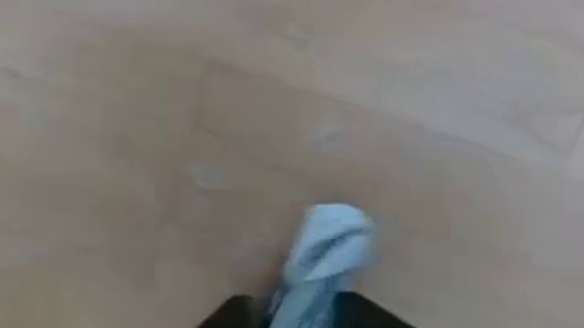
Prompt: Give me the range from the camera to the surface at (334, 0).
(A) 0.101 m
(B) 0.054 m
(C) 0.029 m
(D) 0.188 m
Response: (A) 0.101 m

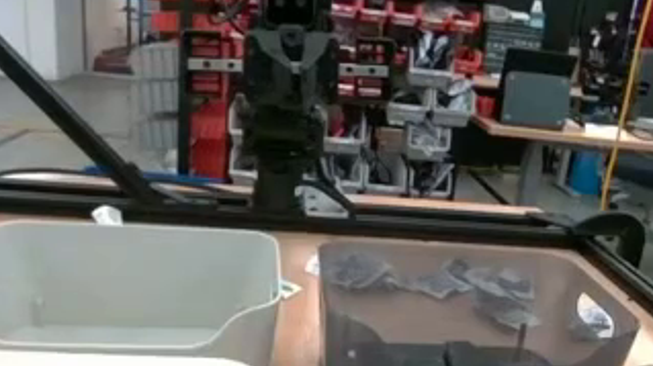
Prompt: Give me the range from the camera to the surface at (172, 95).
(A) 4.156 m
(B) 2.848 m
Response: (B) 2.848 m

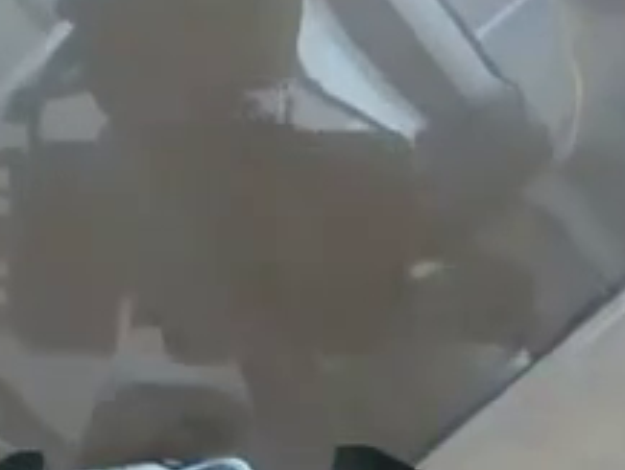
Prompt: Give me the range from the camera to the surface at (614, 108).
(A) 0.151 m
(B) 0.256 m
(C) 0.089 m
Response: (A) 0.151 m

